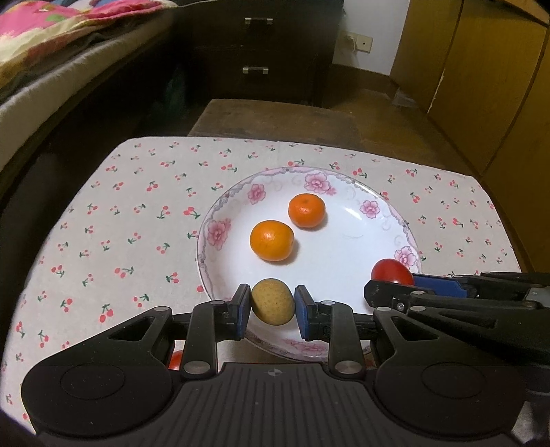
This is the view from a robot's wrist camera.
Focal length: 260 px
Prompt: Which one is farther, camera-wise: the spot at pixel x=217, y=114 or the spot at pixel x=343, y=327?
Response: The spot at pixel x=217, y=114.

Prompt: The spot at pixel x=343, y=327 and the spot at pixel x=239, y=264: distance (inches)?
Response: Approx. 5.5 inches.

Prompt: How far does the spot at pixel x=179, y=256 lie from the point of view of this shot (inches)?
Response: Approx. 8.7 inches.

Prompt: What depth would a depth sensor at the camera report for the spot at pixel x=461, y=315 (inches)?
Response: Approx. 3.1 inches.

Prompt: Which is farther out, the spot at pixel x=239, y=264 or the spot at pixel x=481, y=284?
Response: The spot at pixel x=239, y=264.

Prompt: Tell me the distance from the camera to the spot at pixel x=175, y=329. (in inches)
Response: Approx. 3.6 inches.

Prompt: If you stretched a string from the spot at pixel x=217, y=114 straight to the spot at pixel x=175, y=329, how long would it be (inches)?
Response: Approx. 15.8 inches.

Prompt: How far is it from the spot at pixel x=461, y=315 over to the spot at pixel x=481, y=284 (inches)?
Response: Approx. 3.1 inches.

